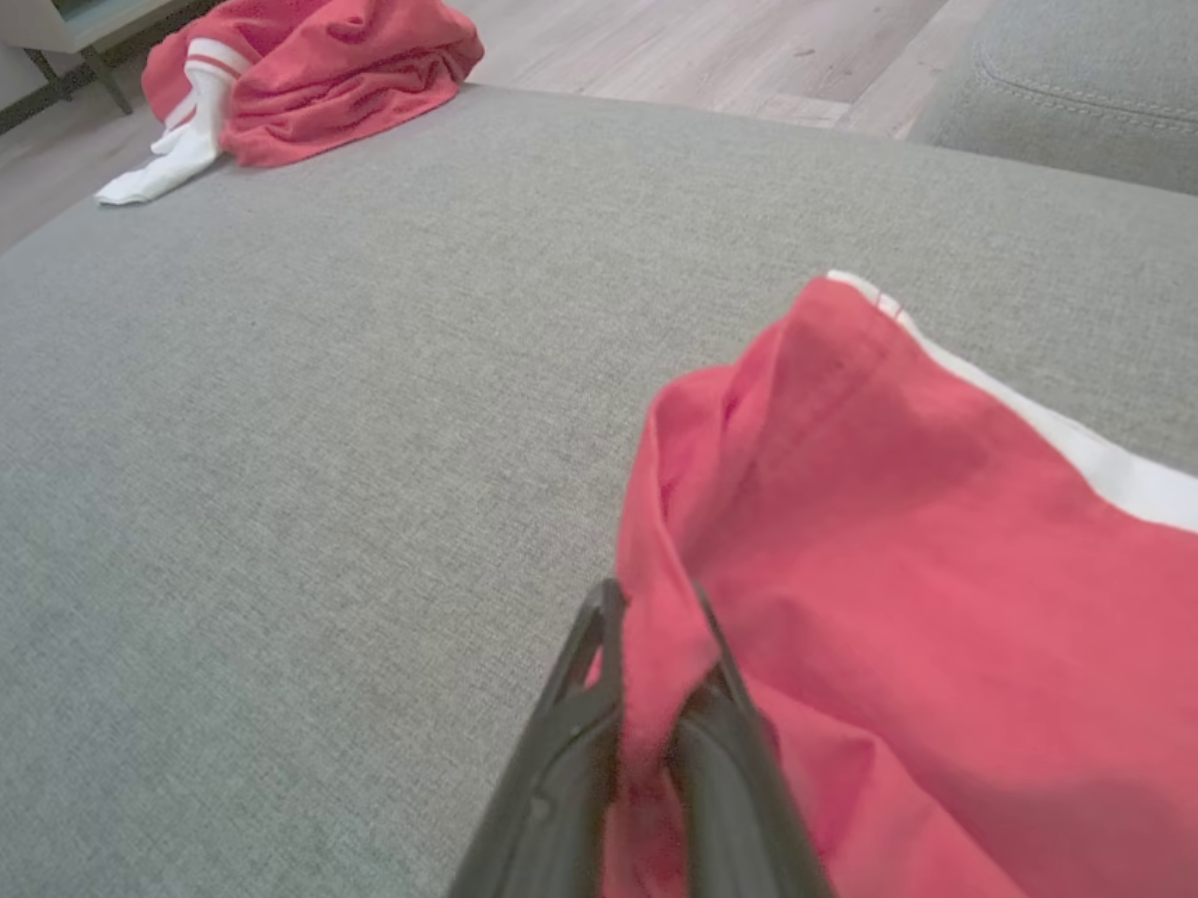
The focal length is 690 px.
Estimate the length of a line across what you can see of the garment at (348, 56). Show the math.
Actual size ≈ 20.3 cm
Endpoints: (152, 107), (470, 25)
Size in pixels = √((470 − 152)² + (107 − 25)²) = 328 px
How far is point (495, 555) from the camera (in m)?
0.187
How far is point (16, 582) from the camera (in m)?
0.223
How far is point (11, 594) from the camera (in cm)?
22.1
